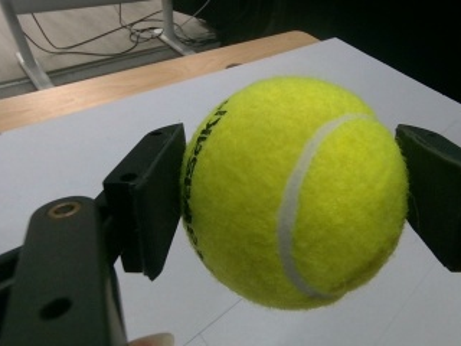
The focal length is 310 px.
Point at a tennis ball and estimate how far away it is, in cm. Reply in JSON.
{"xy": [293, 179], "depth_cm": 6.0}
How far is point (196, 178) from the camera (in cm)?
7.0
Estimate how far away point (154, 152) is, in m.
0.085
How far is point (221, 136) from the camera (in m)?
0.067
